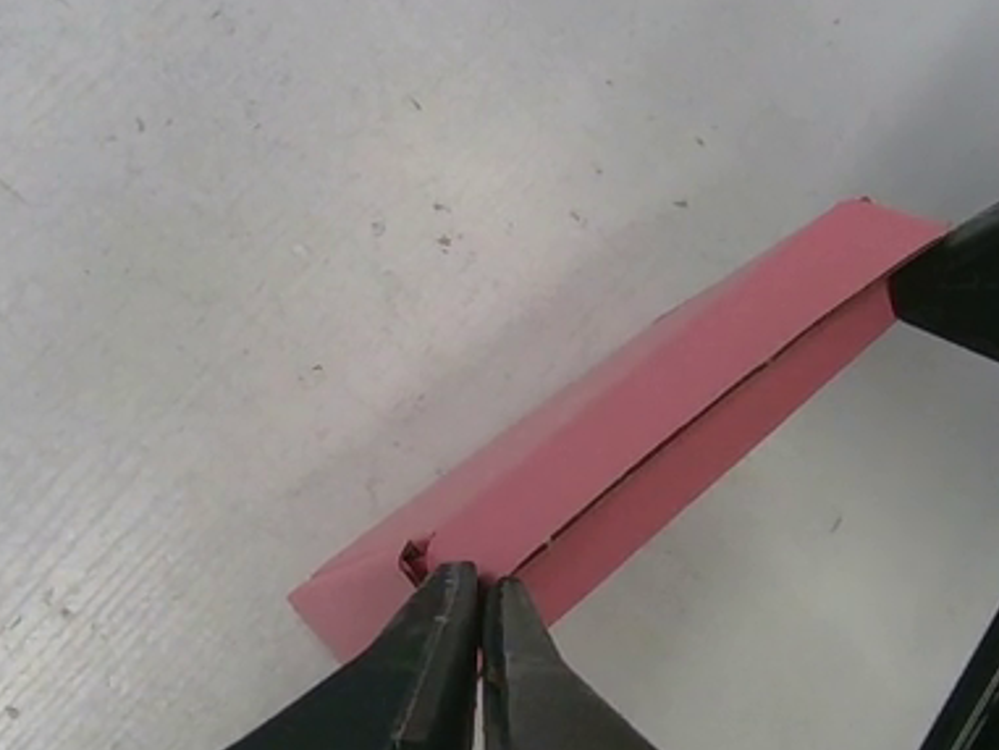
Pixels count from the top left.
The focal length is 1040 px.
Would a move to the left bring the gripper in line with the paper box @ x=677, y=399? Answer yes or no.
No.
What's the depth of the paper box @ x=677, y=399 in this frame?
179 millimeters.
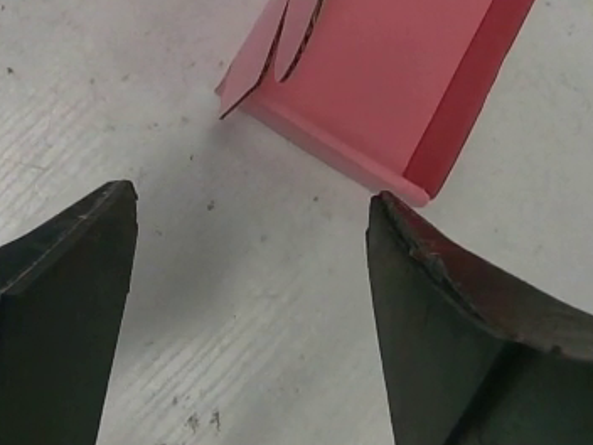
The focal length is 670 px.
Would a move to the left bring the gripper in line with the paper box @ x=410, y=36? Answer yes or no.
No.
What's the depth of the paper box @ x=410, y=36 in this frame?
257 millimeters.
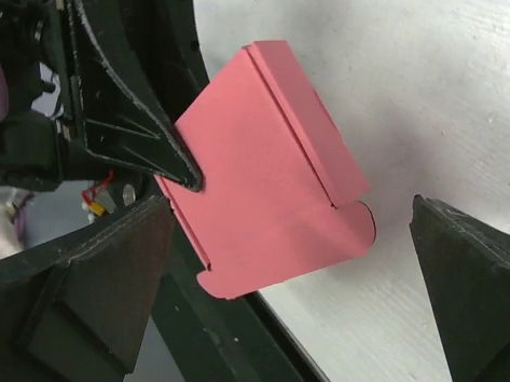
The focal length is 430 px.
What's the depth of the box @ x=267, y=175 in this frame?
196 millimeters.
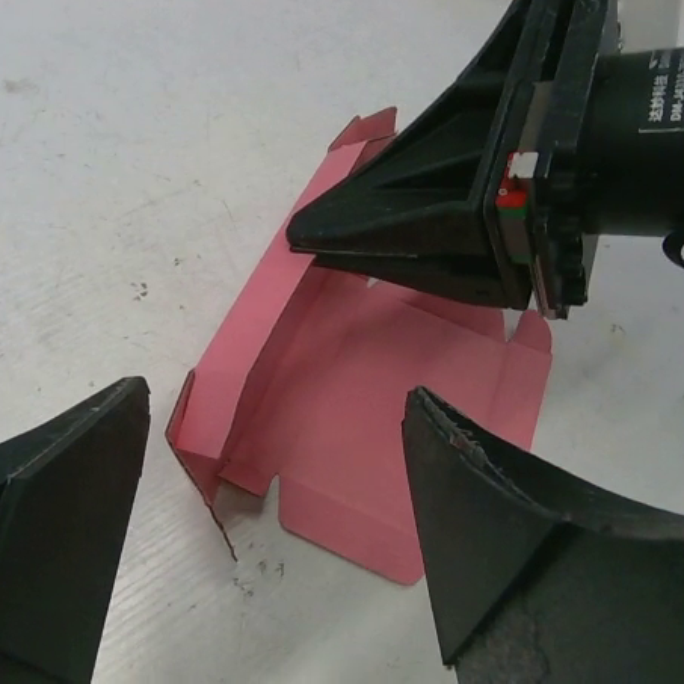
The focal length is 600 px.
What's the depth of the black housing @ x=681, y=103 in this frame?
158 millimeters.
